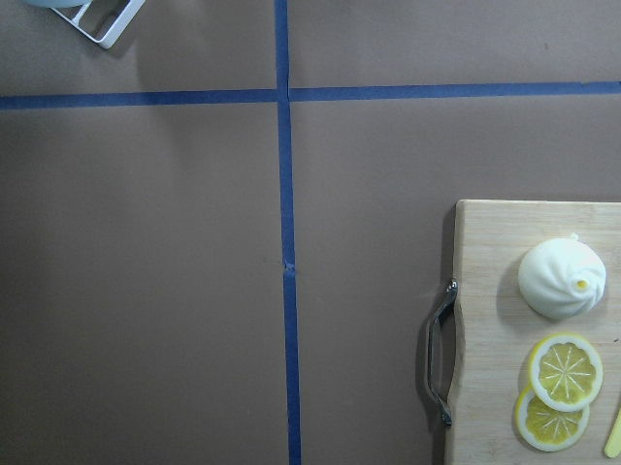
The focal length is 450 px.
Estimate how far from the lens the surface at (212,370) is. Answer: Around 358 mm
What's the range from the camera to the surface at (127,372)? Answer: Around 357 mm
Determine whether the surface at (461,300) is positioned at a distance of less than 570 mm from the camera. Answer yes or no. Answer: Yes
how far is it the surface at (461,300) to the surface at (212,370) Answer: Around 202 mm
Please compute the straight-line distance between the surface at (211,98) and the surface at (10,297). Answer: Around 222 mm
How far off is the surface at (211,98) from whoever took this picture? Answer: Around 347 mm
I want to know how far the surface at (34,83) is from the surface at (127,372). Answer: Around 235 mm
